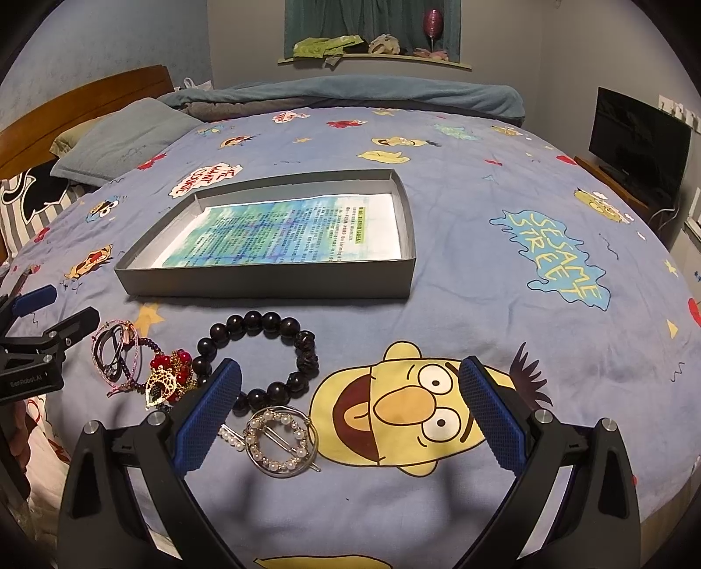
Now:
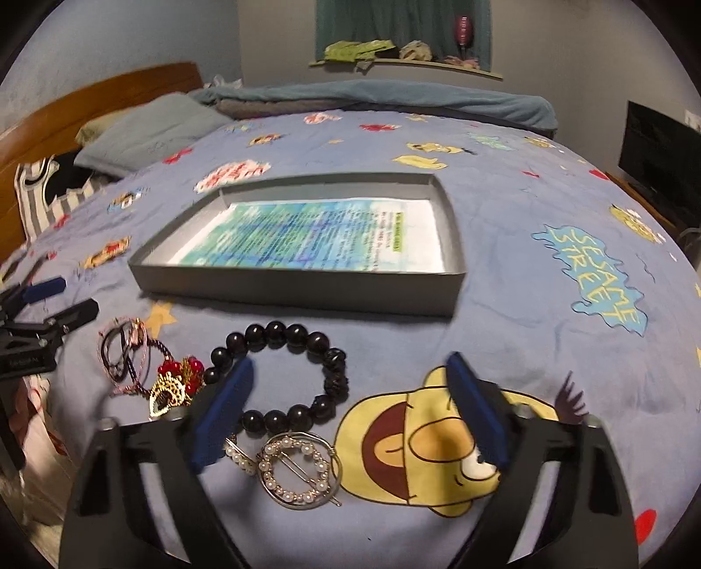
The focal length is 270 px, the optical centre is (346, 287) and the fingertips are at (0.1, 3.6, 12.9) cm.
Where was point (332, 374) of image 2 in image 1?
[302, 353]
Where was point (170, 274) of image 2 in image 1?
[154, 277]
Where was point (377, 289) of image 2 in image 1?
[340, 277]
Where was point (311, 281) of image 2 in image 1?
[282, 274]
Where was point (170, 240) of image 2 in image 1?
[151, 246]
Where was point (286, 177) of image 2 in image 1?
[256, 179]
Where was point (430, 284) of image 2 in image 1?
[387, 270]
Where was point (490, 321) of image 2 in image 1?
[444, 300]
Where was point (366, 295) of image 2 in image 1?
[331, 283]
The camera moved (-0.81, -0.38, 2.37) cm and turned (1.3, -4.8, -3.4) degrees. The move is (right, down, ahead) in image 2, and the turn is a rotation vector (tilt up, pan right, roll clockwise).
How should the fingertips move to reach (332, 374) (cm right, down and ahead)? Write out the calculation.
Match in image 1: (302, 353)
Lens distortion: too large to triangulate
Estimated depth: about 14.6 cm
Right of the camera: about -0.8 cm
Down from the camera: about 4.9 cm
From the fingertips = (right, down, depth) - fingertips = (-0.8, 4.9, 14.6) - (0.1, 3.6, 12.9) = (-0.9, 1.3, 1.7) cm
If I closed now, would that point be between the fingertips? maybe
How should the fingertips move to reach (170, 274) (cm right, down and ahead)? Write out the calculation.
Match in image 1: (154, 277)
Lens distortion: too large to triangulate
Estimated depth: about 18.8 cm
Right of the camera: about -14.5 cm
Down from the camera: about -1.0 cm
From the fingertips = (right, down, depth) - fingertips = (-14.5, -1.0, 18.8) - (0.1, 3.6, 12.9) = (-14.6, -4.6, 5.9) cm
If I closed now, would that point be between the fingertips? no
